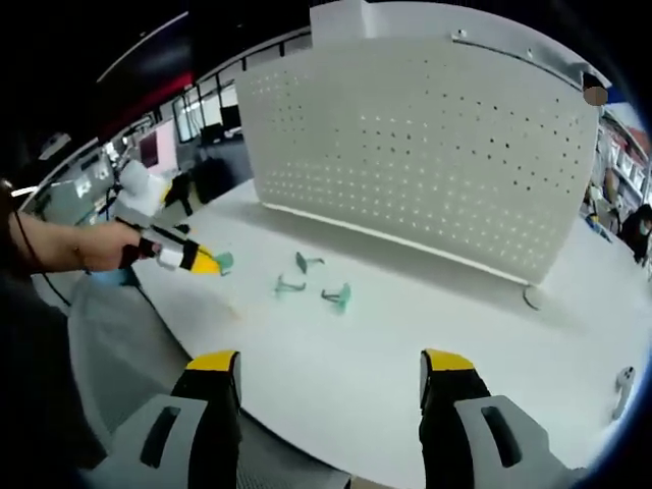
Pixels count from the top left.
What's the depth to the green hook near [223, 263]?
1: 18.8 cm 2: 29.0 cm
2
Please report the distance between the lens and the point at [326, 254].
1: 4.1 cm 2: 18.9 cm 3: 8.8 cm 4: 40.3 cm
4
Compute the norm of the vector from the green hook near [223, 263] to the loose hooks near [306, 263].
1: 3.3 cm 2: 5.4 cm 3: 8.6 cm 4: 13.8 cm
4
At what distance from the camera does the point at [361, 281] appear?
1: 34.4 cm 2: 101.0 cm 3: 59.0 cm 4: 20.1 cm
1
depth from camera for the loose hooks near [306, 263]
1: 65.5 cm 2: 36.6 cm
2
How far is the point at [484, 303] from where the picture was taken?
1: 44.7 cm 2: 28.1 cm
2
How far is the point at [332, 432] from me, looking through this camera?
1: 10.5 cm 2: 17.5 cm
2
